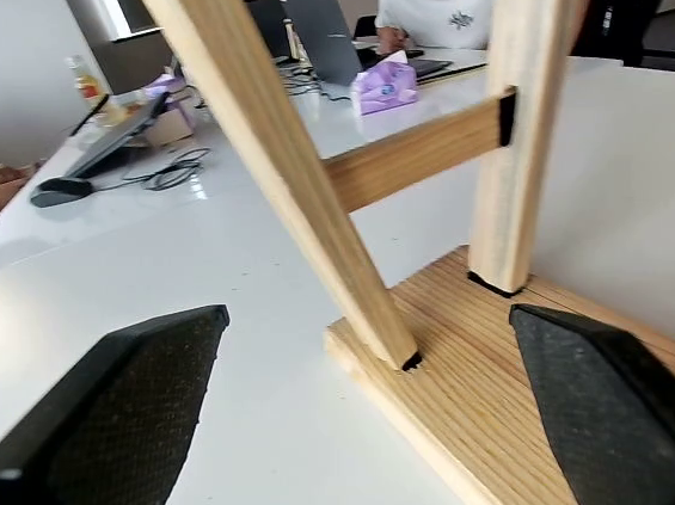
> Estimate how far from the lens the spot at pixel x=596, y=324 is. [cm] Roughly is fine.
7 cm.
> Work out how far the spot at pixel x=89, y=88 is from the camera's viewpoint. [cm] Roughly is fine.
I'd estimate 114 cm.
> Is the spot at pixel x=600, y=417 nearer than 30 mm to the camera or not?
nope
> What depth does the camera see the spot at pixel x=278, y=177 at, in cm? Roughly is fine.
14 cm from the camera.
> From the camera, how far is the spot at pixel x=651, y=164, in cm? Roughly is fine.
About 37 cm from the camera.
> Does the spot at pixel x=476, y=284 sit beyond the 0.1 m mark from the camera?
yep
